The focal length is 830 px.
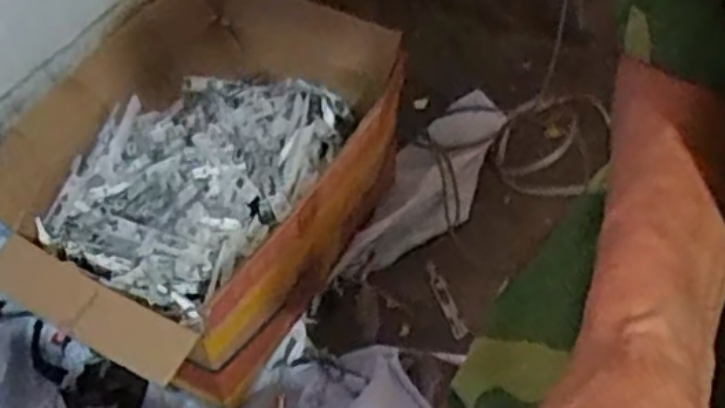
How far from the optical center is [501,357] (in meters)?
0.425

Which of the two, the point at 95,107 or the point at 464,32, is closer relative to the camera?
the point at 95,107

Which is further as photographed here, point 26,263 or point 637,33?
point 26,263

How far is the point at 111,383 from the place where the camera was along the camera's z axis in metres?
0.965

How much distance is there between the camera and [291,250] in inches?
38.04

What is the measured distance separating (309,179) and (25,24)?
57.6cm

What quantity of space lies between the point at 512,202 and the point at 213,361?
50.2cm

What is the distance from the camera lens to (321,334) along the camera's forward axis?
42.57 inches

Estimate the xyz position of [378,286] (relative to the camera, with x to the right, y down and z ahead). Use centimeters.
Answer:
(2.1, 11.0, 112.0)

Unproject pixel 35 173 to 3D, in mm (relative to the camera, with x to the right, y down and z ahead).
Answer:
(-399, -37, 1008)

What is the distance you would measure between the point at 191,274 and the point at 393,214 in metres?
0.314

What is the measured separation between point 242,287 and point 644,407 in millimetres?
672

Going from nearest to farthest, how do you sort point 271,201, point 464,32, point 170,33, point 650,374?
point 650,374
point 271,201
point 170,33
point 464,32

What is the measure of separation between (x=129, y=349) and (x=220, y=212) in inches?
7.62

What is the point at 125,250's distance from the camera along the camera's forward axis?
95.4 cm

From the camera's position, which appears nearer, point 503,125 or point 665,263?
point 665,263

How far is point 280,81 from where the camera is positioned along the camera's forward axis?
1.136 meters

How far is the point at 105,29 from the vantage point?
1.080 meters

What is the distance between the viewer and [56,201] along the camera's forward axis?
3.331ft

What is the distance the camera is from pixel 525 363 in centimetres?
41.3

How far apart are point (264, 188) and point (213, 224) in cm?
8.5

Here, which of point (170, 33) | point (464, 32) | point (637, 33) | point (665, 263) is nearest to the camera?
point (665, 263)

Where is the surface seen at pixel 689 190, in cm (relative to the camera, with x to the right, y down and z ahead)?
(12.4, -0.5, 31.9)
